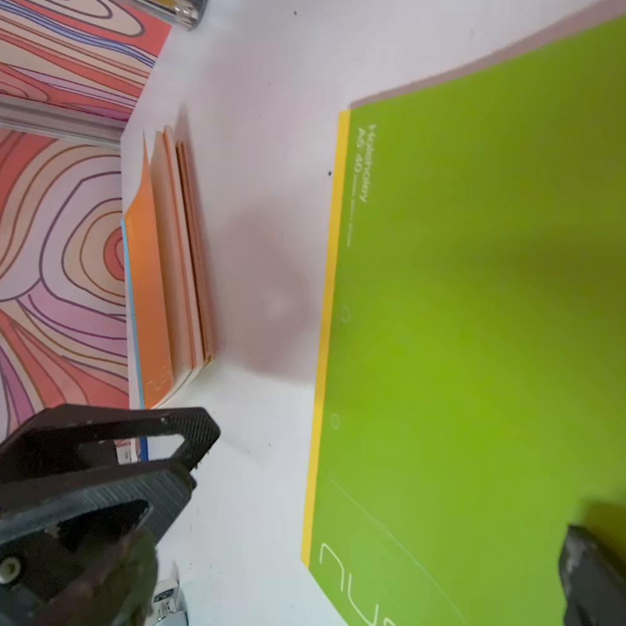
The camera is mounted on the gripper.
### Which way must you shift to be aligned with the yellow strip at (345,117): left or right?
left

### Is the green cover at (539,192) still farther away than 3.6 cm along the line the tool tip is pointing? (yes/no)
yes

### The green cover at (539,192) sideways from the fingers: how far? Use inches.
1.9 right

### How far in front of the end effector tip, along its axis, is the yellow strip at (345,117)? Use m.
0.146

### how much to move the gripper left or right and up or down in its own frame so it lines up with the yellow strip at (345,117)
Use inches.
0.4 left, 3.1 up

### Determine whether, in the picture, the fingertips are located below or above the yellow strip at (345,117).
below

